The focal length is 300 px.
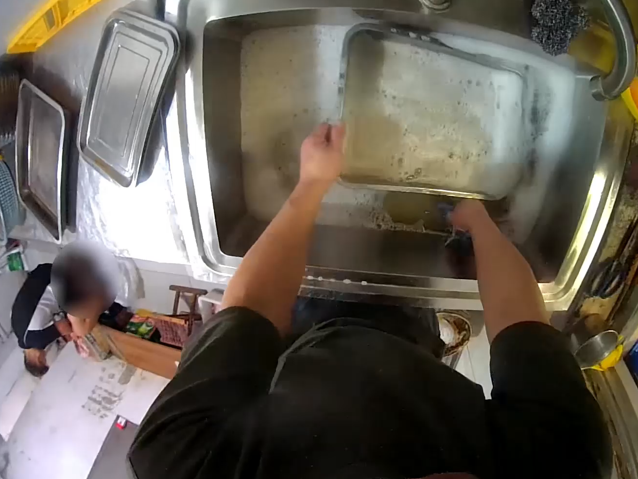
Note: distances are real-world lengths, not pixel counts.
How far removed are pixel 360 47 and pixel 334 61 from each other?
6.8cm

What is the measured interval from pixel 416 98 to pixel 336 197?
0.878 feet

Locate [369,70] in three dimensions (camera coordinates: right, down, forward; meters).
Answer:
(0.084, -0.294, 0.457)

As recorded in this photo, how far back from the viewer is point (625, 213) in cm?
33.5

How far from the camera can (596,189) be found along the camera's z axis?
34.3 cm

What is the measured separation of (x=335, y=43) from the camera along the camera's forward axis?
467mm

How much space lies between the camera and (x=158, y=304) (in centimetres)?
187.1

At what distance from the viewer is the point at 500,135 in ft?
1.61

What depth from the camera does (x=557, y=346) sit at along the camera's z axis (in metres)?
0.25

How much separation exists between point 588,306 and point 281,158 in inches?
30.46

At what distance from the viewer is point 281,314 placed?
385 mm

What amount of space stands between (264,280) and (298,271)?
6.5cm

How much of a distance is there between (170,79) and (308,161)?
263 millimetres

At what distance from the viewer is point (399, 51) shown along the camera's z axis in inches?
17.28

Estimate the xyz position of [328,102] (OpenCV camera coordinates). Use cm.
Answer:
(1.5, -26.3, 53.3)

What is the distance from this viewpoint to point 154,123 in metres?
0.41

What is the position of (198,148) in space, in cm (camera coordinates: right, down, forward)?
(-19.9, -14.6, 44.6)
